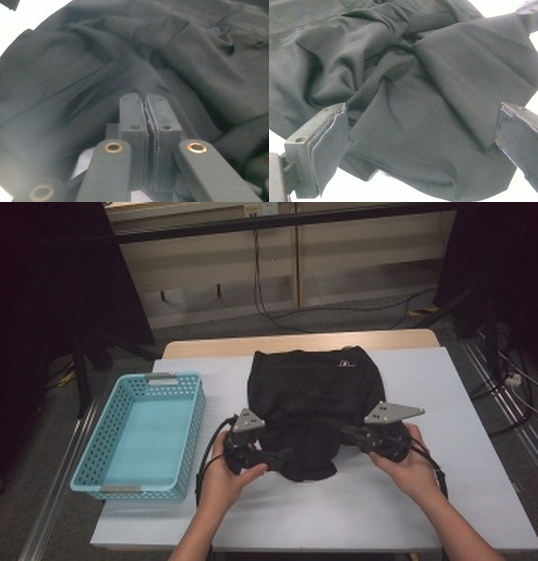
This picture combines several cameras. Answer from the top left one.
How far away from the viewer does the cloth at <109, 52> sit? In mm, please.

195 millimetres

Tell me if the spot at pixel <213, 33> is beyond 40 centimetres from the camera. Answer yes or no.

no

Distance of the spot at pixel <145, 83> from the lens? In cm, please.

15.8 centimetres

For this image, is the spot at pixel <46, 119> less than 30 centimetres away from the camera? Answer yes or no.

yes

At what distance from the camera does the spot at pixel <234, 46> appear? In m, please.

0.232 metres

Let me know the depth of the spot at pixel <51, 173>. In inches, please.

5.2 inches

